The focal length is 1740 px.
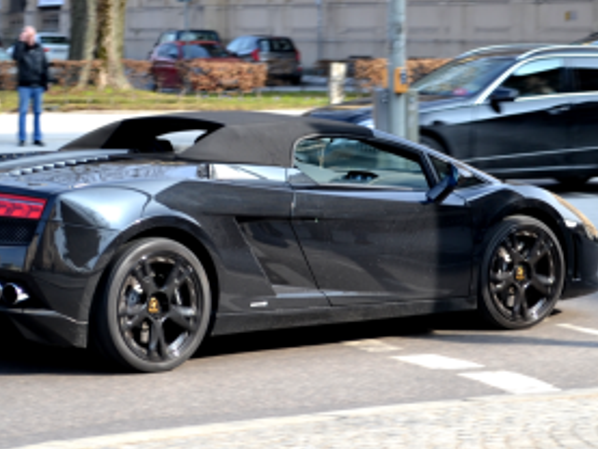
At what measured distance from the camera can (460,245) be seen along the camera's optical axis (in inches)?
396

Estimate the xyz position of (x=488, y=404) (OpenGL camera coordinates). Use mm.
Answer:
(843, -799, -7740)

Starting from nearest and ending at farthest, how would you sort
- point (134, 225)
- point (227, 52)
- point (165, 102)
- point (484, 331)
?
point (134, 225), point (484, 331), point (165, 102), point (227, 52)

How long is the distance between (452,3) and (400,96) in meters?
32.4

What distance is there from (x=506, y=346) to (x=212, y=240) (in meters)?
1.99

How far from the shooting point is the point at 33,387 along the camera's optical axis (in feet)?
27.6

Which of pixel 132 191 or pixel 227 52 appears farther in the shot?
pixel 227 52

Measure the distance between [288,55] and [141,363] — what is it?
131 ft

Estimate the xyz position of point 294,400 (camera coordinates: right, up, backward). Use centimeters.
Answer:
(-2, -83, -826)

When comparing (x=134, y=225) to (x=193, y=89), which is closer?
(x=134, y=225)

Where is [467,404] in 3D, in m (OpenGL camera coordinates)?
(0.75, -0.80, -7.72)

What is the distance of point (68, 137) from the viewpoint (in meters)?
27.7

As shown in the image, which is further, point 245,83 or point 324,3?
point 324,3

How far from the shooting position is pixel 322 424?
725 centimetres

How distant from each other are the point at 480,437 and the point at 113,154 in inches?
124

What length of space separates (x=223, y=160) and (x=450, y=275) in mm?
1637

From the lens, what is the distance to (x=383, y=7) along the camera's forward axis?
49.7 meters

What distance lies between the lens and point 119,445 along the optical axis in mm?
6716

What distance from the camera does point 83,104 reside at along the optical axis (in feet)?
111

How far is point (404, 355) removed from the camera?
376 inches

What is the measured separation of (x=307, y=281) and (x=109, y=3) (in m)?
28.7

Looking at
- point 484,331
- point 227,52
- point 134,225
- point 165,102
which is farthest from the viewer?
point 227,52

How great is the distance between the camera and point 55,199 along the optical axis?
8.43 meters
